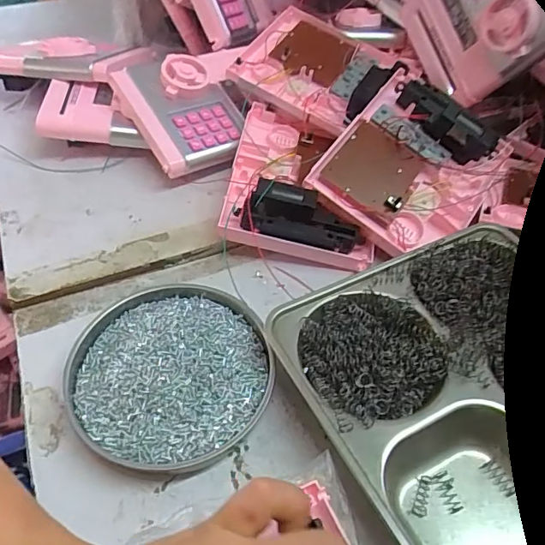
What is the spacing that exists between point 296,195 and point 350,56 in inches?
8.00

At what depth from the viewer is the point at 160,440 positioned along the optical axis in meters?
0.310

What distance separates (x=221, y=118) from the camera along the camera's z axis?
0.497 meters

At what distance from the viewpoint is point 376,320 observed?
1.156ft

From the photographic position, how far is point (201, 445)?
30.5cm

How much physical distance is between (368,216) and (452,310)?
11.7cm

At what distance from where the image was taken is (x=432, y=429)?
30.3 centimetres

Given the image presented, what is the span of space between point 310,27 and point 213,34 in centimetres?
10.5

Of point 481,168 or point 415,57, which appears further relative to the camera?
point 415,57

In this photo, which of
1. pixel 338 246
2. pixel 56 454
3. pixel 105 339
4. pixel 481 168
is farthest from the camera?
pixel 481 168

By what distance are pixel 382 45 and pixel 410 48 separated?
3.2 centimetres

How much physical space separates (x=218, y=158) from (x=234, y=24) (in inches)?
7.86

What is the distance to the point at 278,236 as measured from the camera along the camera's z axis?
40.8cm

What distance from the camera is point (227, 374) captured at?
0.342 metres

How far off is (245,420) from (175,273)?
157 mm

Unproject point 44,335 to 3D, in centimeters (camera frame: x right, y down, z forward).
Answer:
(-17.2, 4.8, 37.9)

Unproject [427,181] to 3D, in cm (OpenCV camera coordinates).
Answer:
(13.6, -8.0, 44.2)

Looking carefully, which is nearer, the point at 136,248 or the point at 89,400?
the point at 89,400

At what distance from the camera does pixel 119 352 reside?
0.344m

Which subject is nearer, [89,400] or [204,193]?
[89,400]

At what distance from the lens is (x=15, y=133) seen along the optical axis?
23.19 inches

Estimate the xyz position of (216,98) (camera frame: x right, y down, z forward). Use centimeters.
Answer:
(-5.6, -17.4, 50.3)

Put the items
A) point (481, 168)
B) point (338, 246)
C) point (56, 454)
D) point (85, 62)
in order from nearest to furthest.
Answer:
1. point (56, 454)
2. point (338, 246)
3. point (481, 168)
4. point (85, 62)
